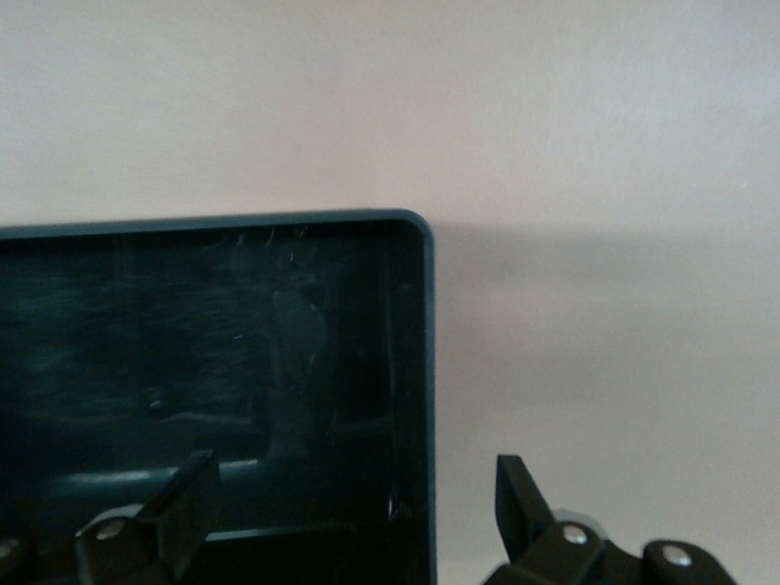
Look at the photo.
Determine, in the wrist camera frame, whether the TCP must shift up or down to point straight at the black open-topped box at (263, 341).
up
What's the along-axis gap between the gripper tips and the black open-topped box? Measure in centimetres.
12.6
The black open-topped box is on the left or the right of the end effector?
left
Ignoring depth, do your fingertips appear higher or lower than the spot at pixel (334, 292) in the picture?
lower
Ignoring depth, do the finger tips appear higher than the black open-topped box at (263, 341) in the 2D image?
no
